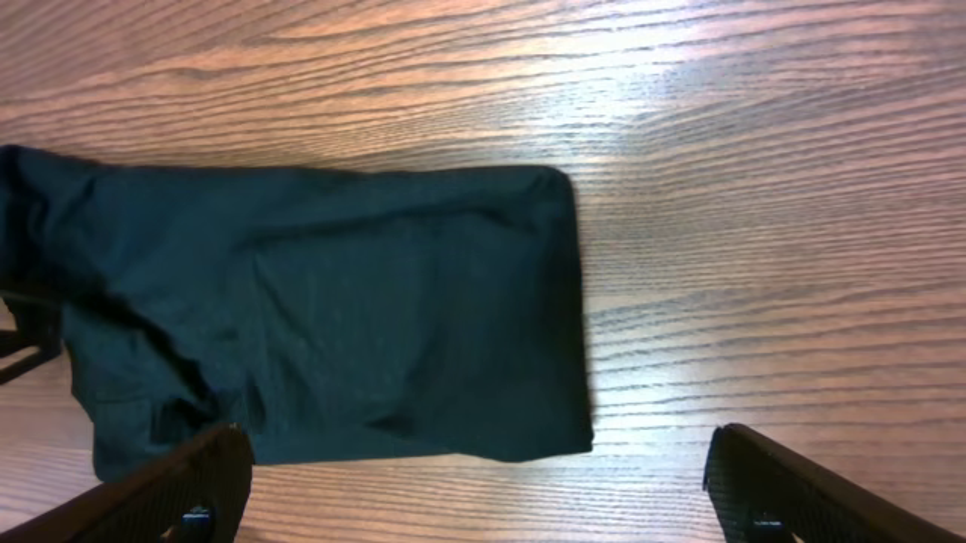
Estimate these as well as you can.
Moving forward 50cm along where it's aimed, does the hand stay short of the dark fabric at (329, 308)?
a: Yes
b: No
b
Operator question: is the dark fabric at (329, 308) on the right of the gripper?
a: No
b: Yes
a
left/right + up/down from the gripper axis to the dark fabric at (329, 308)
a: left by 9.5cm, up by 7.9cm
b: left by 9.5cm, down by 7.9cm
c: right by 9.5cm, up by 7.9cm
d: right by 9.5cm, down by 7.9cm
b
